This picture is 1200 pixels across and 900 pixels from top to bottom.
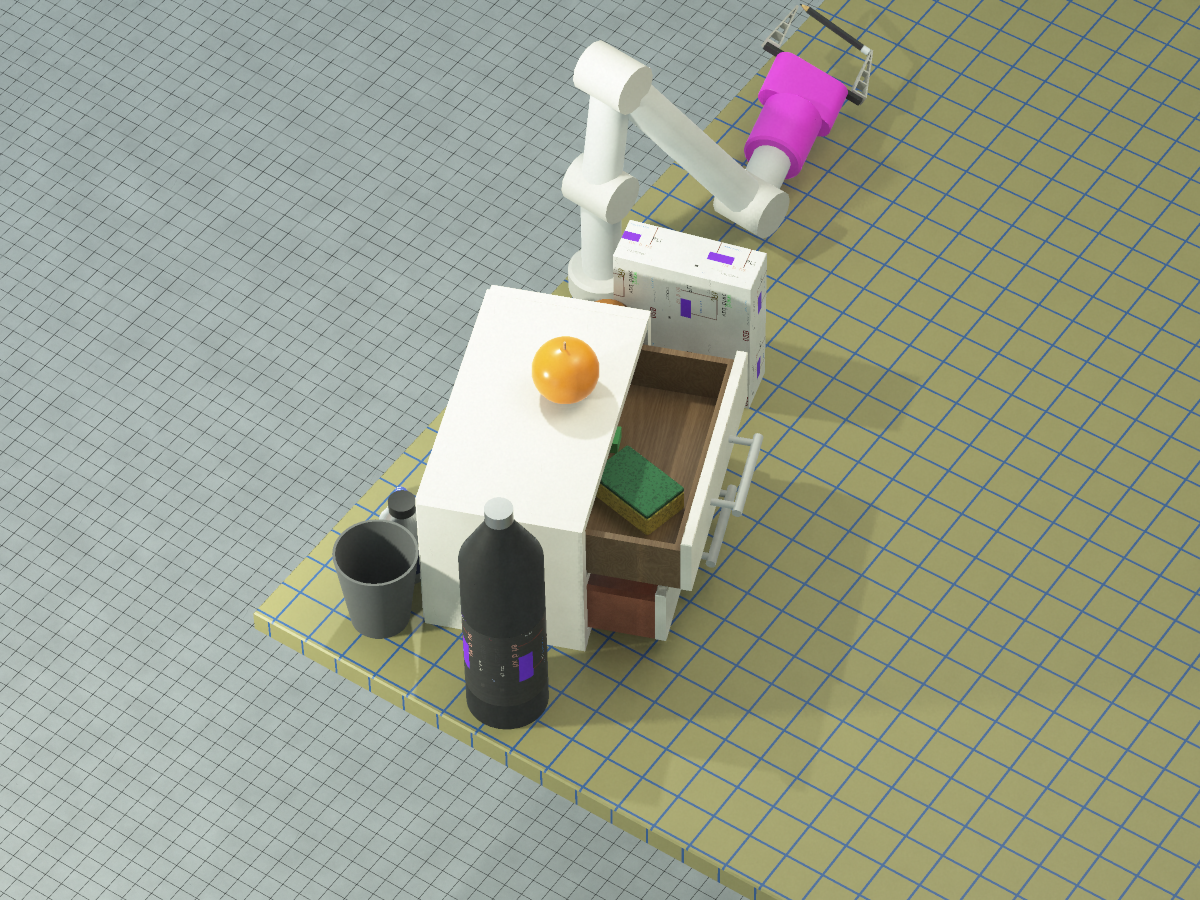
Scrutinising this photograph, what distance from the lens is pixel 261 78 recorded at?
21.932 feet

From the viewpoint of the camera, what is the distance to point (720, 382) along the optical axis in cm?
502.9

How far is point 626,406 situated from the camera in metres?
5.045

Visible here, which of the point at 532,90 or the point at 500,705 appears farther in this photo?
the point at 532,90

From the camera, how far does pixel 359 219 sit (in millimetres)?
6500

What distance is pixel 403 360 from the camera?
632.6 centimetres

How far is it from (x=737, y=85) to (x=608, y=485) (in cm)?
183.2

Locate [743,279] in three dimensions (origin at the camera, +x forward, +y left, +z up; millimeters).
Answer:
(5044, -156, 185)

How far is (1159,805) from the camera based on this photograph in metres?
4.821

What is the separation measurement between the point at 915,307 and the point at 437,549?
71.1cm

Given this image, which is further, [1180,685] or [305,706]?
[305,706]

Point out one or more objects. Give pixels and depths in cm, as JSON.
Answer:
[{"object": "pencil", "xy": [836, 29], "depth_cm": 544.8}, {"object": "cup", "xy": [377, 575], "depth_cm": 499.9}]

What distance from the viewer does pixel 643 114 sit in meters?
5.102

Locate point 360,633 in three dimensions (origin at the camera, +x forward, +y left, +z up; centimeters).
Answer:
(498.4, 25.7, -19.7)

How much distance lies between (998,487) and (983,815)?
1.467 ft

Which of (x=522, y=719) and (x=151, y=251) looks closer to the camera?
(x=522, y=719)

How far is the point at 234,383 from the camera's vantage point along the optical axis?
630.3 cm

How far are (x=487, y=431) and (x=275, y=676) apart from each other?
1151 millimetres
